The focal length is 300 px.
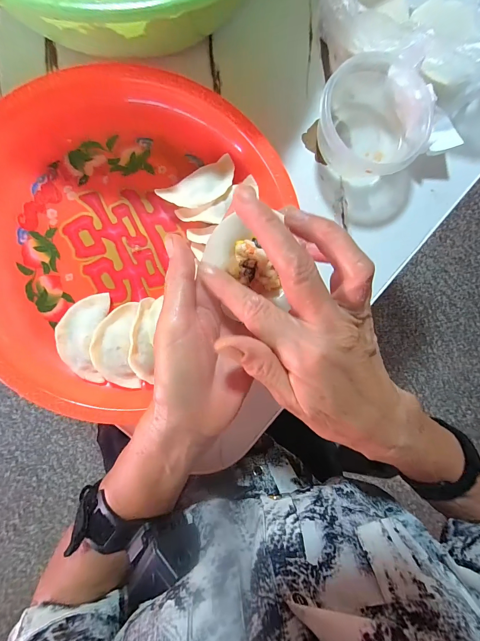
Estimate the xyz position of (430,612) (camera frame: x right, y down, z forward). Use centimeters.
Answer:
(10.5, 16.1, 16.4)

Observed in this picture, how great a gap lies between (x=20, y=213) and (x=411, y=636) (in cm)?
38.6

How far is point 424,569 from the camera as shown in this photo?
0.613 feet

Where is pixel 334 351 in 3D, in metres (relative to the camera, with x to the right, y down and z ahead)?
(0.052, 0.017, 0.162)

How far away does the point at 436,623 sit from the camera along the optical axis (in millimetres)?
159

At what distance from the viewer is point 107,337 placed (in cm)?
25.7

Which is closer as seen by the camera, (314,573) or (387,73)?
(314,573)

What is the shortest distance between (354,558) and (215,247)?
0.22 meters

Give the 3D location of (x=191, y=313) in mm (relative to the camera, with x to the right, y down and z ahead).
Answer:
(-30, -4, 186)

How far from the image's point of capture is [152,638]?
15.9 centimetres

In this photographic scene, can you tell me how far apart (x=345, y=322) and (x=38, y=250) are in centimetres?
26.9

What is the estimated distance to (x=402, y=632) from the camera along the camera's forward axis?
0.14 meters

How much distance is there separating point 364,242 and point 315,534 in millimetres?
263

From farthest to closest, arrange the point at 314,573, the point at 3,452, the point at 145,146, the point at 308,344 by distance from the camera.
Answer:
the point at 3,452, the point at 145,146, the point at 314,573, the point at 308,344

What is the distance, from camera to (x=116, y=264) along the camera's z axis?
0.28 meters

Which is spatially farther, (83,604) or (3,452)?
(3,452)

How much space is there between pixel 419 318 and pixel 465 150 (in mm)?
808

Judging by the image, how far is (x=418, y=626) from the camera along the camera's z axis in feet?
0.52

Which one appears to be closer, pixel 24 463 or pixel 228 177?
pixel 228 177

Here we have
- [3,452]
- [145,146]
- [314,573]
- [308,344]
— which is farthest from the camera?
[3,452]

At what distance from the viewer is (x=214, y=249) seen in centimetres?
19.7

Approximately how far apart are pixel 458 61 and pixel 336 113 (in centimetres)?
10.5

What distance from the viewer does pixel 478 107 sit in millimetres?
319
